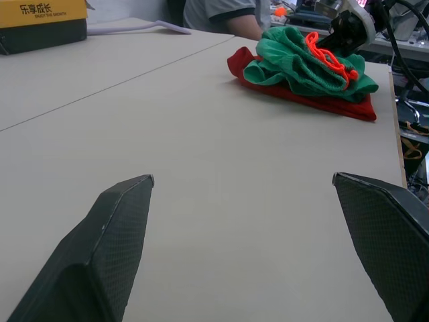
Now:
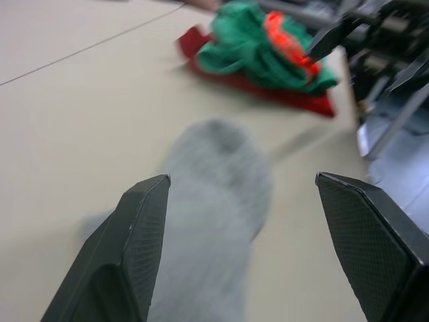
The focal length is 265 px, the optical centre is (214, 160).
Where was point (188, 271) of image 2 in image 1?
[226, 219]
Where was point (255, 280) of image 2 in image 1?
[283, 233]
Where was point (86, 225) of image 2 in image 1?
hidden
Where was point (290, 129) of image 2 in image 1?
[328, 130]
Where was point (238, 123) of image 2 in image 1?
[278, 123]
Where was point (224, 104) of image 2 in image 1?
[267, 110]
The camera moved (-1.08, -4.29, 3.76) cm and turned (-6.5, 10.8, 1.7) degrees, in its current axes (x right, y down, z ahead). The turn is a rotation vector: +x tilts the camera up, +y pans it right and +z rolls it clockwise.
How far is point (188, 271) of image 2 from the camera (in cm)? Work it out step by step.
In image 1: (226, 219)
Lens distortion: small
With the camera's turn undone = (226, 219) rotated by (6.5, -10.8, -1.7) degrees = (177, 189)
Shift in y = 189 - 271 = -82 px
Pixels from centre = 189 - 160 = 29 px
Depth = (focal length * move down - pixels from centre * move ahead) / shift = (265 * (-4.29) - 29 * 3.76) / (-82) = (-1136.85 - 109.04) / (-82) = -1245.89 / (-82) = 15.2 cm
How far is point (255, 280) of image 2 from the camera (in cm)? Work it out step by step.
In image 1: (283, 233)
Lens distortion: small
With the camera's turn undone = (283, 233) rotated by (6.5, -10.8, -1.7) degrees = (232, 199)
Shift in y = 199 - 280 = -81 px
Pixels from centre = 199 - 160 = 39 px
Depth = (focal length * move down - pixels from centre * move ahead) / shift = (265 * (-4.29) - 39 * 3.76) / (-81) = (-1136.85 - 146.64) / (-81) = -1283.49 / (-81) = 15.8 cm
